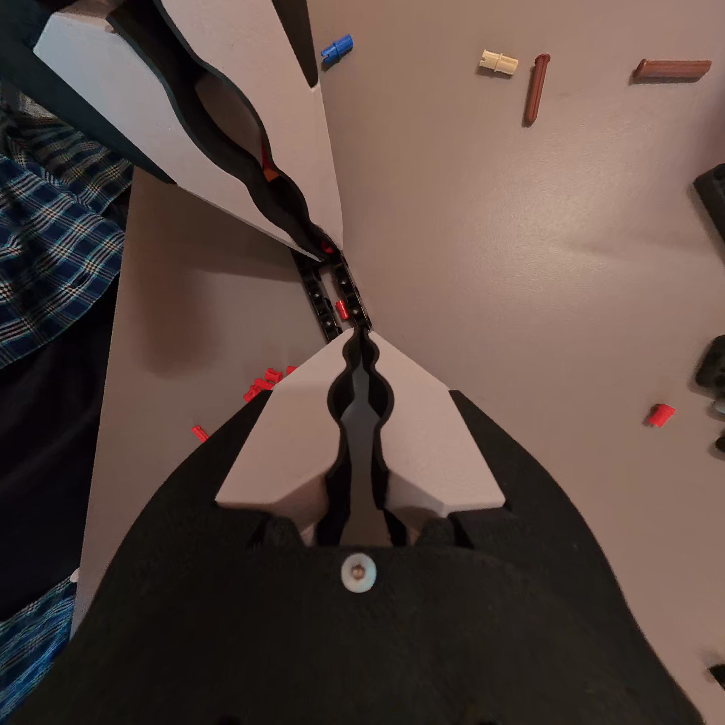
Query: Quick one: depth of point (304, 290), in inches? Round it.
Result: About 7 inches.
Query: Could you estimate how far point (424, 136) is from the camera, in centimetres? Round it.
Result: About 15 centimetres.
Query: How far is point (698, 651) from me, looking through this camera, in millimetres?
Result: About 141 millimetres.
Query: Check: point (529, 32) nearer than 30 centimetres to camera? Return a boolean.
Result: True
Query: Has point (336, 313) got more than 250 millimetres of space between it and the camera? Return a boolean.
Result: False
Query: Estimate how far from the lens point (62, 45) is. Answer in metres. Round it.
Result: About 0.08 metres.
